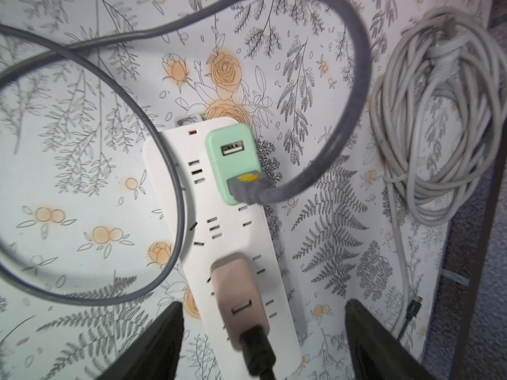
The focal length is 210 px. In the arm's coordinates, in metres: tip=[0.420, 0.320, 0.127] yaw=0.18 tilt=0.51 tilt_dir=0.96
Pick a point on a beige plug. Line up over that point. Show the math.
Beige plug: pixel (232, 279)
Where the gripper would land: (233, 260)
Gap right in the image ≈ -0.003 m
Gap up in the image ≈ -0.007 m
Image right, in the arm's axes = (cos(yaw), sin(yaw)) = (cos(0.18), sin(0.18)) = (0.984, 0.179)
Image up, in the arm's axes = (-sin(yaw), cos(yaw)) = (-0.179, 0.984)
Move = gap right × image right + gap up × image up = -0.003 × (0.984, 0.179) + (-0.007) × (-0.179, 0.984) = (-0.002, -0.007) m
Goal = tip + move = (0.420, 0.320) + (-0.002, -0.007) = (0.418, 0.313) m
Length of the move = √((-0.002)² + (-0.007)²) = 0.007 m
Lined up before the move (within 0.02 m)? 0.007 < 0.02, so yes
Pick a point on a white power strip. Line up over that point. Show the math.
White power strip: pixel (226, 230)
Where the gripper would land: (233, 260)
Gap right in the image ≈ 0.000 m
Gap up in the image ≈ 0.014 m
Image right, in the arm's axes = (cos(yaw), sin(yaw)) = (cos(0.18), sin(0.18)) = (0.984, 0.179)
Image up, in the arm's axes = (-sin(yaw), cos(yaw)) = (-0.179, 0.984)
Move = gap right × image right + gap up × image up = 0.000 × (0.984, 0.179) + 0.014 × (-0.179, 0.984) = (-0.003, 0.014) m
Goal = tip + move = (0.420, 0.320) + (-0.003, 0.014) = (0.417, 0.334) m
Length of the move = √((-0.003)² + 0.014²) = 0.014 m
Lined up before the move (within 0.02 m)? 0.014 < 0.02, so yes
